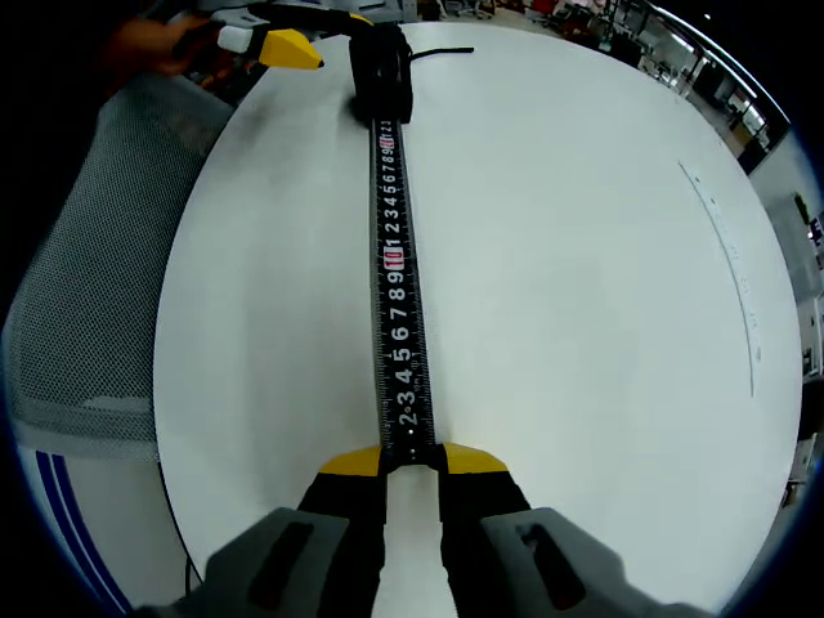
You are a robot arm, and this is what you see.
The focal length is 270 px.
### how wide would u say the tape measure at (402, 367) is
approximately 21 millimetres

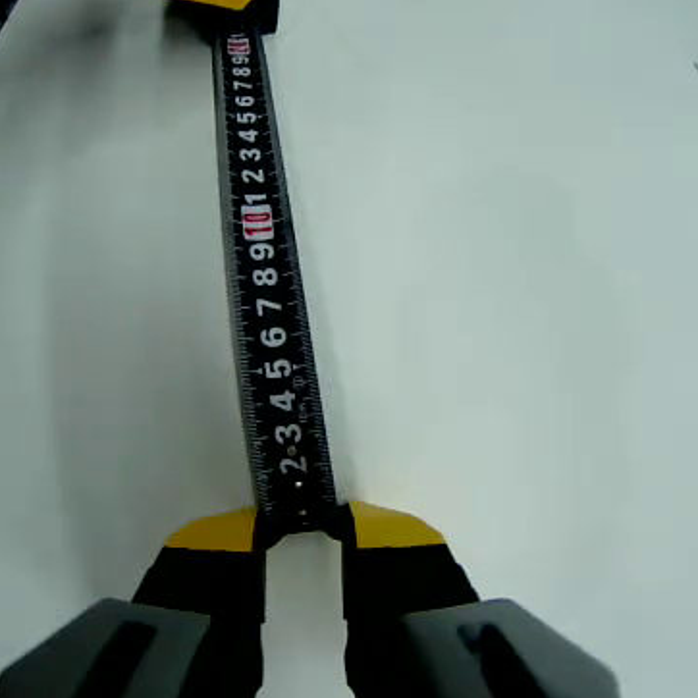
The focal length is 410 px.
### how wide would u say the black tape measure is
approximately 22 millimetres

